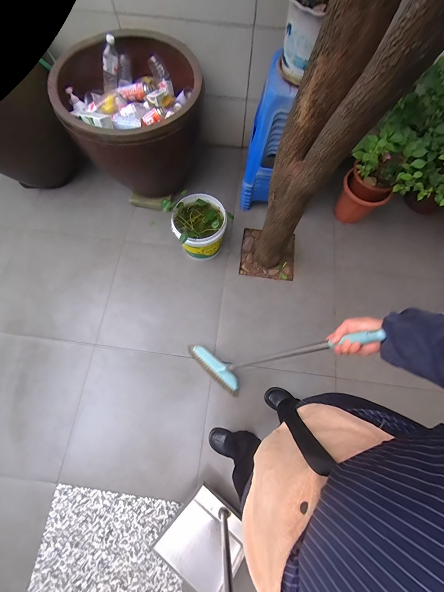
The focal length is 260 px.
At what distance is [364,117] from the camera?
496 millimetres

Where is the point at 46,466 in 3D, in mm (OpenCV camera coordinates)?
(-750, 729, 1089)

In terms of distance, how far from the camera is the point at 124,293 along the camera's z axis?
1292 mm

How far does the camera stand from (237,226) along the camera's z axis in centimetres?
143.1

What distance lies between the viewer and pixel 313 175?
2.170 feet

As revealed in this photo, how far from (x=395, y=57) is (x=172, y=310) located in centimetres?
113.3

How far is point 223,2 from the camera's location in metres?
1.082

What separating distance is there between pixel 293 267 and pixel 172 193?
2.599ft

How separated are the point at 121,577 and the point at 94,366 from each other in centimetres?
82.0

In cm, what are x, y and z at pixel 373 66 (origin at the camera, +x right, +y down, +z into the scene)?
(24.6, -37.3, 41.5)

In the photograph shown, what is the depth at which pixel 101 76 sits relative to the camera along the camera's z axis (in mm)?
1175

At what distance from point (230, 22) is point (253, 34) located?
0.137m

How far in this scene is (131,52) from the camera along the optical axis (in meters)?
1.167

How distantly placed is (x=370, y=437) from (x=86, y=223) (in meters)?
1.598

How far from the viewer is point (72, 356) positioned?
1.252 meters

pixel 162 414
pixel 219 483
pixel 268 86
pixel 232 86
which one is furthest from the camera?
pixel 232 86

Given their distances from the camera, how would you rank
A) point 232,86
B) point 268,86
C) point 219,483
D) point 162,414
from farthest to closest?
point 232,86 > point 162,414 > point 219,483 > point 268,86

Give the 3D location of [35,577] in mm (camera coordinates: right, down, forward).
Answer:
(-717, 1084, 984)

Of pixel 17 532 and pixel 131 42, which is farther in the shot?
pixel 131 42

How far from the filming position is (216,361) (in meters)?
1.133

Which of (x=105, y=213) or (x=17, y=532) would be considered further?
(x=105, y=213)

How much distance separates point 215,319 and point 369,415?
3.039 feet

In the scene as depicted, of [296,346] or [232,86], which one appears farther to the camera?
[232,86]
